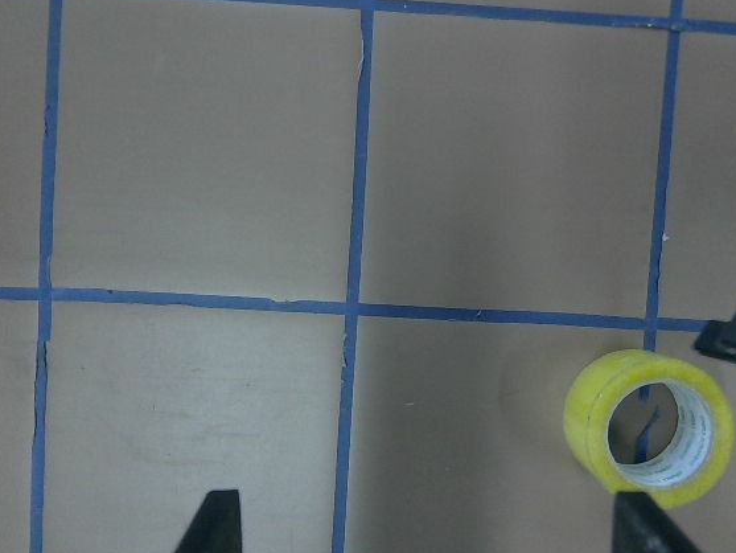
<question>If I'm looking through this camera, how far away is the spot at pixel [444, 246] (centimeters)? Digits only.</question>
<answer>48.7</answer>
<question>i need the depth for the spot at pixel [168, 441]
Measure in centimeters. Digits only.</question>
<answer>48.8</answer>
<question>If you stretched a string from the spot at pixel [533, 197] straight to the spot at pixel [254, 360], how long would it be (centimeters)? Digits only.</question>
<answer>25.6</answer>
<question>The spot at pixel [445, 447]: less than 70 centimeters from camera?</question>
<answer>Yes.</answer>
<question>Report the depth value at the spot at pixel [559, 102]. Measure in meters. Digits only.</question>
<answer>0.485</answer>
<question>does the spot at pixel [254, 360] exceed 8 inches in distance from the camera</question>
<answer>Yes.</answer>
